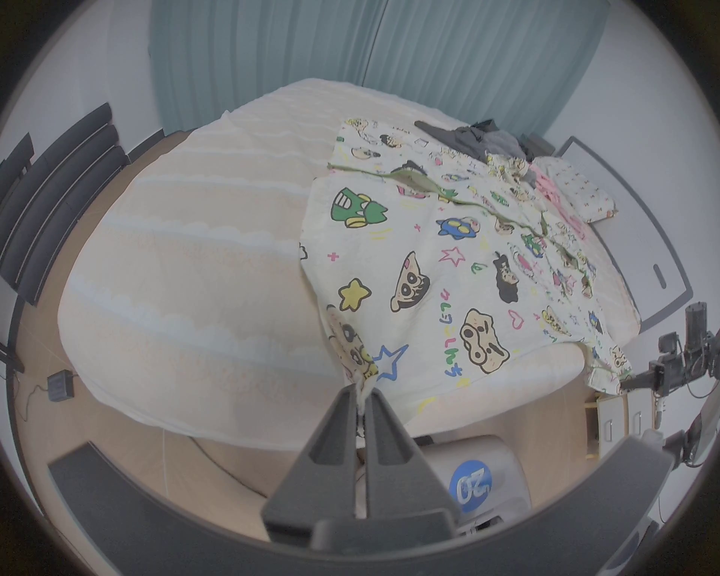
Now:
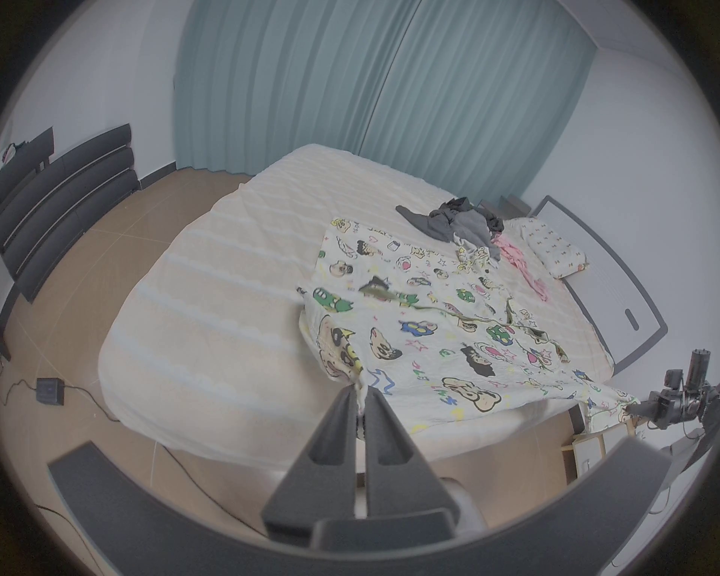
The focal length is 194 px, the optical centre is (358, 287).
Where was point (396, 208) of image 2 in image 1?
[415, 123]
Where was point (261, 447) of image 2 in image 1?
[242, 424]
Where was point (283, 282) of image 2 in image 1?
[279, 175]
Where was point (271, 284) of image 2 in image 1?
[262, 179]
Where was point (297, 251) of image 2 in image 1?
[298, 149]
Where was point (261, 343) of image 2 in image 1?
[241, 246]
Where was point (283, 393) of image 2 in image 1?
[276, 323]
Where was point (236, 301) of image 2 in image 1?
[209, 202]
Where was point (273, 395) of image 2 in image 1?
[258, 328]
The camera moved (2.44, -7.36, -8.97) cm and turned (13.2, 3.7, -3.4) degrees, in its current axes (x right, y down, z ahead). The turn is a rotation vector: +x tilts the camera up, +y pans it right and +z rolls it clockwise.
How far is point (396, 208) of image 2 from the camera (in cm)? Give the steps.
Match in image 1: (415, 123)
Lens distortion: too large to triangulate
Depth by eye: about 63.9 cm
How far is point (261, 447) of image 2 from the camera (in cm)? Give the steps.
Match in image 1: (242, 424)
Lens distortion: too large to triangulate
Depth by eye: about 15.1 cm
